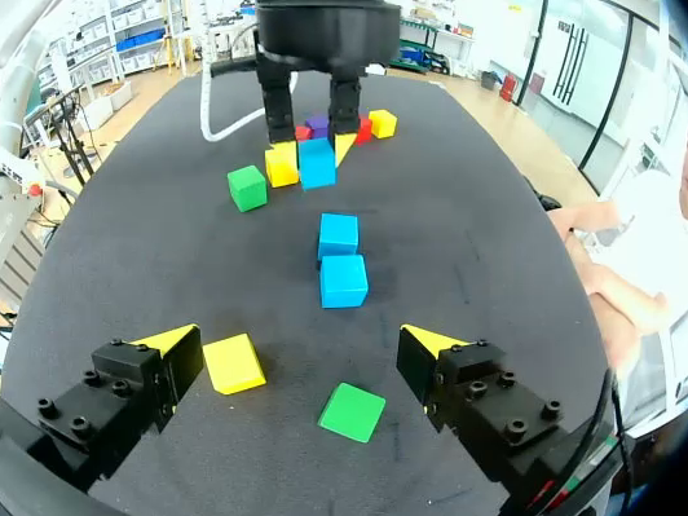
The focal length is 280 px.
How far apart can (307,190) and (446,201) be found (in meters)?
0.163

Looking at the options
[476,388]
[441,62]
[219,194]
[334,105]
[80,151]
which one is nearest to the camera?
[476,388]

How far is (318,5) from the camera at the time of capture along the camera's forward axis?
67 millimetres

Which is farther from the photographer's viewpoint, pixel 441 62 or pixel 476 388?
pixel 441 62

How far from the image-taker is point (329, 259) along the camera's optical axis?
20.0 centimetres

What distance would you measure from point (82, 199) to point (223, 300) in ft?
0.893

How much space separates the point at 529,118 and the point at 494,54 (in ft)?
5.277

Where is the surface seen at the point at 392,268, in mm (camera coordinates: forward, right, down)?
(238, 43, 9)

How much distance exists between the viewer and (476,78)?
145.45 inches

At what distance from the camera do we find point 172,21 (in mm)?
2205

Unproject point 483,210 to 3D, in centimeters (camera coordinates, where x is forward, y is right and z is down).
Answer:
(30.4, 17.4, -5.5)

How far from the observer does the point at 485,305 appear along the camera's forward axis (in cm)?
22.7

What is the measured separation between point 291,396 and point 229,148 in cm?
30.4

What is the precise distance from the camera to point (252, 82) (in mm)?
463

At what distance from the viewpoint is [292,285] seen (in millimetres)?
216

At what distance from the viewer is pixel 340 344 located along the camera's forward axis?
7.59 inches

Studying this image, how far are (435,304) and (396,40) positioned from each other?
19.5cm

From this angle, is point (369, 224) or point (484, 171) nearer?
point (369, 224)

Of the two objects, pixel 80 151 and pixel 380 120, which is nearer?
pixel 380 120

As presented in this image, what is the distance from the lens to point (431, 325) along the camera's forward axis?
0.211 m

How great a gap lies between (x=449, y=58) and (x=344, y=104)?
4853 mm

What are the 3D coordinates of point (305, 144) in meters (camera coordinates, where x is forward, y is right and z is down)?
(0.220, -0.032, -0.098)

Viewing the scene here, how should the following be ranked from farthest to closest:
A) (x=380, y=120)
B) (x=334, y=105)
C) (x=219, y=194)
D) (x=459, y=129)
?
(x=459, y=129)
(x=380, y=120)
(x=219, y=194)
(x=334, y=105)
